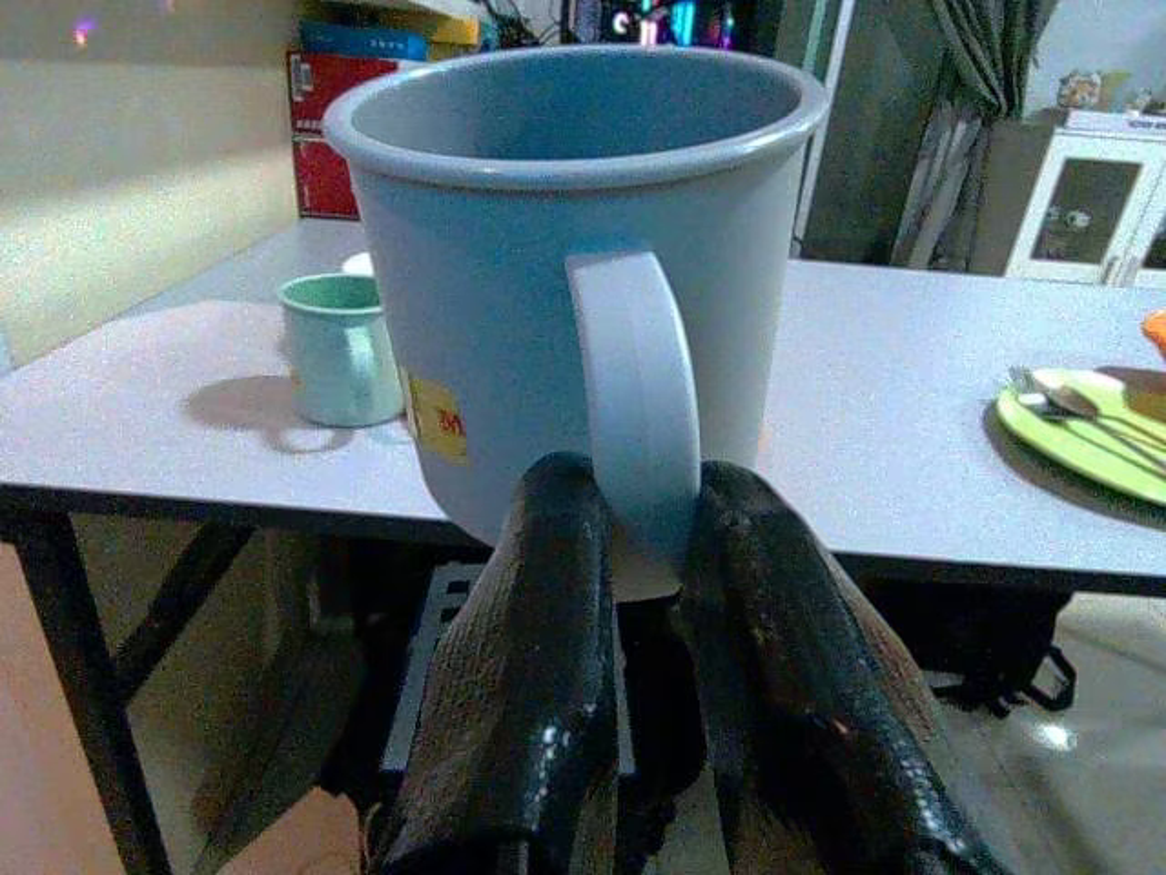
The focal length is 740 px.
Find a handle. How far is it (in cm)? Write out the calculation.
Location: (634, 409)
Endpoints: (621, 251), (660, 563)
Size in the image = √((660 - 621)² + (563 - 251)²) = 314 px
Physical size ≈ 3.8 cm
Distance from the camera = focal length · physical size / size in the image = 740 · 3.8 / 314 = 9.0 cm
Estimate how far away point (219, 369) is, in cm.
52.9
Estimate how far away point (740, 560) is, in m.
0.072
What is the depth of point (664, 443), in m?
0.084
